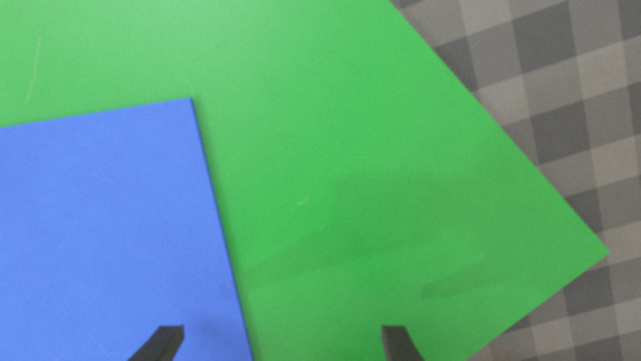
- Align with the tile: left or right?
A) left B) right
- A
- How far off is the spot at pixel (370, 32) from the fingertips in each gripper direction?
A) left by 2.6 cm, down by 8.9 cm, forward by 0.9 cm B) right by 2.6 cm, down by 8.9 cm, forward by 0.9 cm C) left by 2.6 cm, up by 8.9 cm, forward by 0.9 cm D) right by 2.6 cm, up by 8.9 cm, forward by 0.9 cm
- D
- Relative to the gripper, where exactly is the spot at pixel (267, 38): left/right, above/below, ahead/behind?
A) left by 0.3 cm, down by 8.7 cm, forward by 1.0 cm B) left by 0.3 cm, up by 8.7 cm, forward by 1.0 cm
- B
